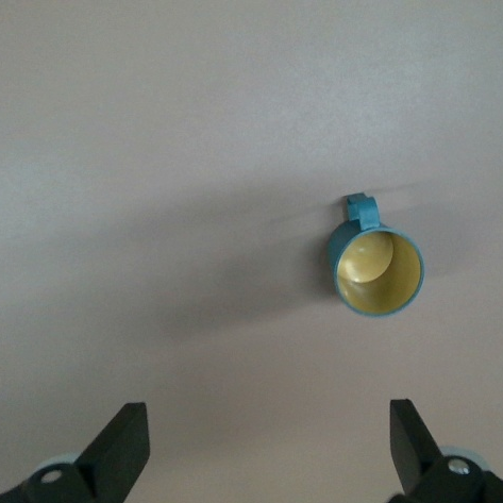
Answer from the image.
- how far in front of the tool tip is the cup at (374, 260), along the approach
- About 306 millimeters.
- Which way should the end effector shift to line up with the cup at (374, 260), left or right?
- Right.
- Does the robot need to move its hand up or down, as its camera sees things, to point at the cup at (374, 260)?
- Up.
